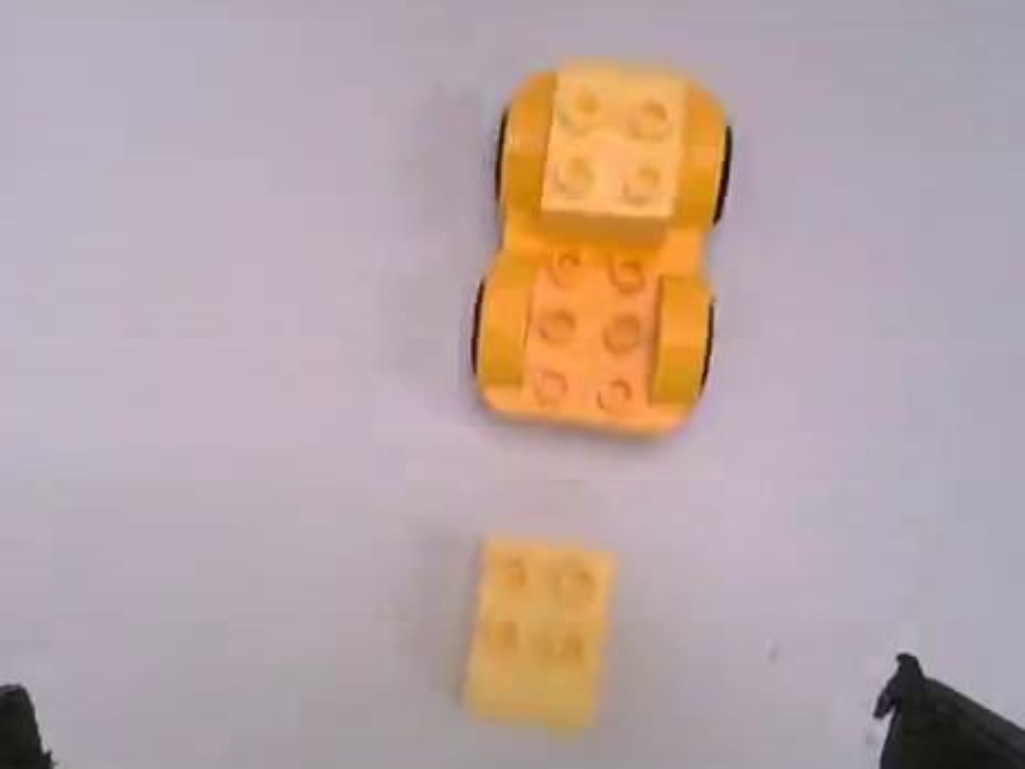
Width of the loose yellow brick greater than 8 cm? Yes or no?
no

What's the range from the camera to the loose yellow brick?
The camera is 21.0 cm from the loose yellow brick.

